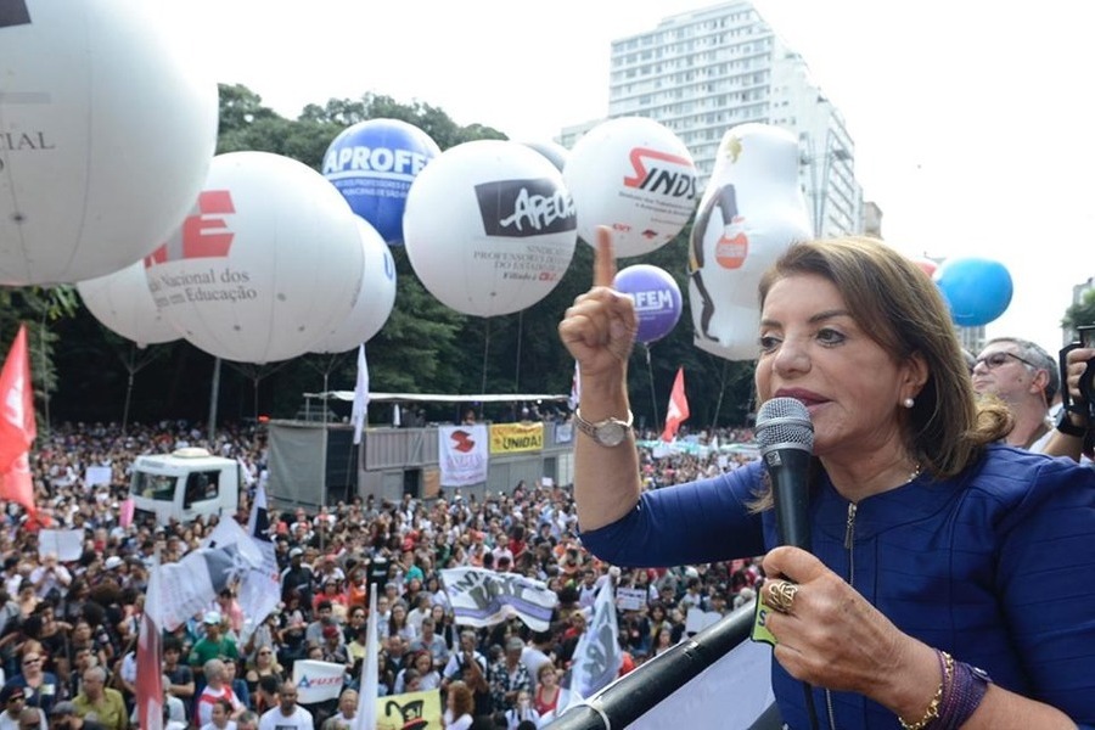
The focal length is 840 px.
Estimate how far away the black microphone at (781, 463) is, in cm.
104.5
